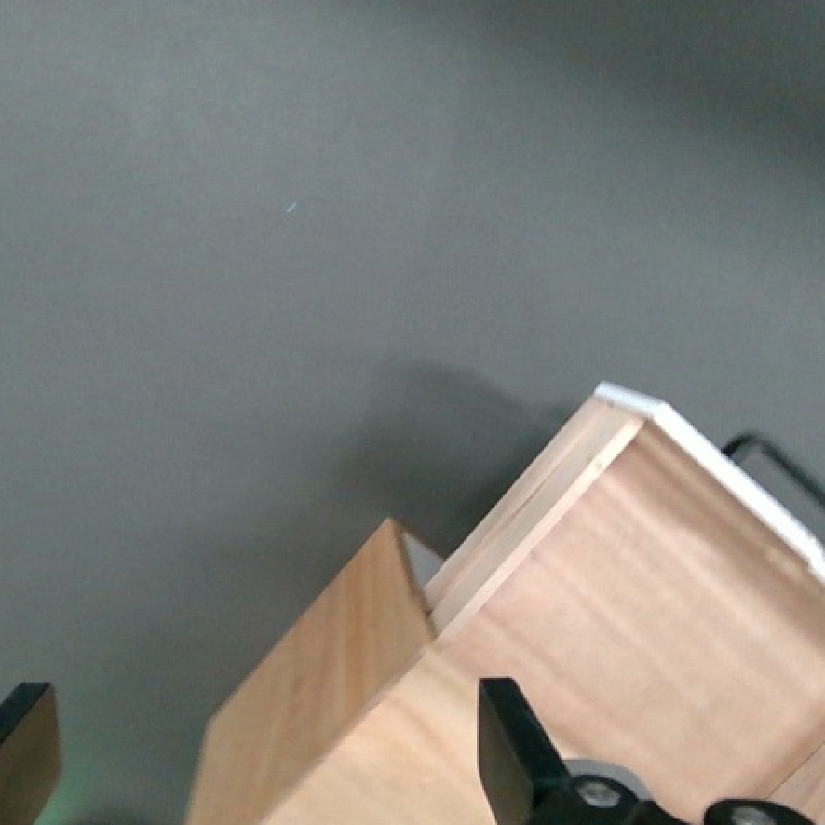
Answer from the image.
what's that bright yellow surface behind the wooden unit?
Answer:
it isn't yellow, it's a plain dark grey surface.
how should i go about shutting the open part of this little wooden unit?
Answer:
push gently and straight on its white front until it slides in, keeping the gripper fingers clear.
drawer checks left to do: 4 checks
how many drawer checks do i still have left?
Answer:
you have 4 checks left.
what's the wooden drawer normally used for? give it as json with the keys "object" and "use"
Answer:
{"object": "wooden drawer", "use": "storing small items"}
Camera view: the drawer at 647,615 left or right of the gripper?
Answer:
right
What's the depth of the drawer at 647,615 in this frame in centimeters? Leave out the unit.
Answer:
50.3
